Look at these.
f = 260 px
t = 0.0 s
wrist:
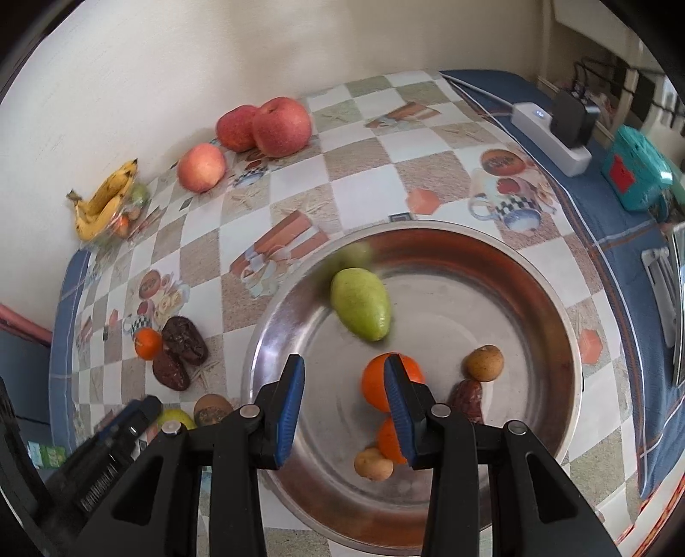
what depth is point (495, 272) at It's about 16.9 cm away.
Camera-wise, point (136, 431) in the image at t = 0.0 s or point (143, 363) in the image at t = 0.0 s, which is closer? I'd say point (136, 431) in the image at t = 0.0 s.
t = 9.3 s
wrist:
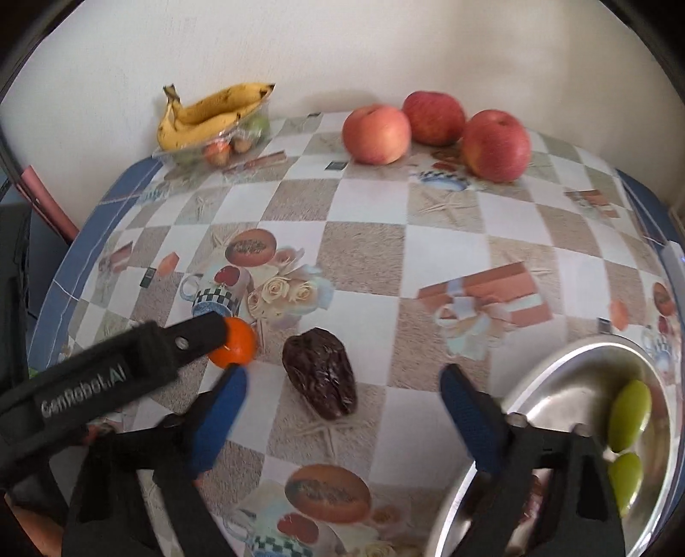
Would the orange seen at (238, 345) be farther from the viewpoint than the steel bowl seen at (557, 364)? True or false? true
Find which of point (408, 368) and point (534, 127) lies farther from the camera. Looks like point (534, 127).
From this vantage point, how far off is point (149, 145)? The camera is 43.1 cm from point (149, 145).
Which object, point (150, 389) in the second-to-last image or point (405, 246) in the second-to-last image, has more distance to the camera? That would be point (150, 389) in the second-to-last image.
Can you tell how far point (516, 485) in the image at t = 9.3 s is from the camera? Around 4.3 cm.
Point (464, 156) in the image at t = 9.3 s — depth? About 22.5 cm from the camera.
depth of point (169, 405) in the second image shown Its depth is about 16.6 cm.
